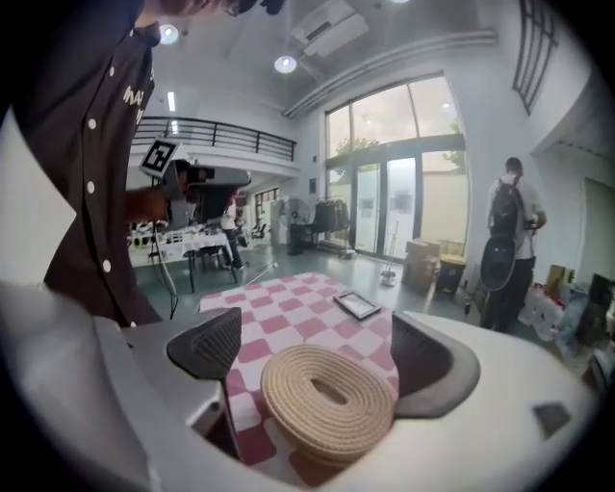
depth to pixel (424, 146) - 6.4 feet.
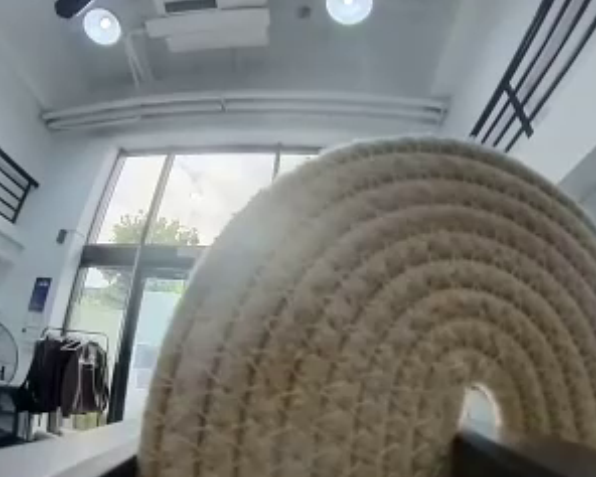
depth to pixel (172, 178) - 14.2 feet.
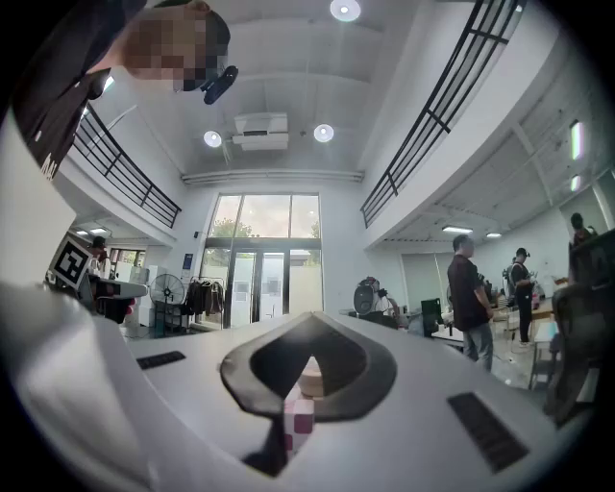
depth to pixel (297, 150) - 14.3 feet.
